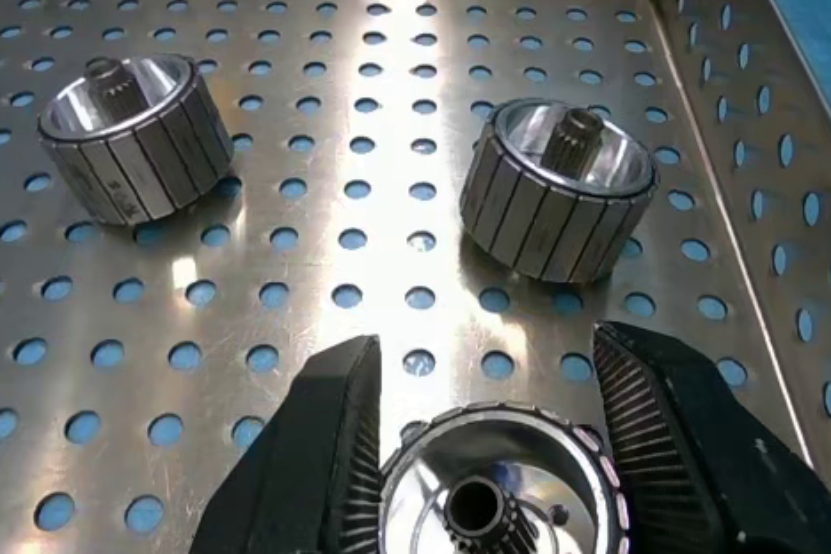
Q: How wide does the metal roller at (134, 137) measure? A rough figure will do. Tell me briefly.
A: The metal roller at (134, 137) is roughly 37 millimeters across.
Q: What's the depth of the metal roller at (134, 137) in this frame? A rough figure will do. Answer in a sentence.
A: The metal roller at (134, 137) has a depth from the camera of 153 millimeters.
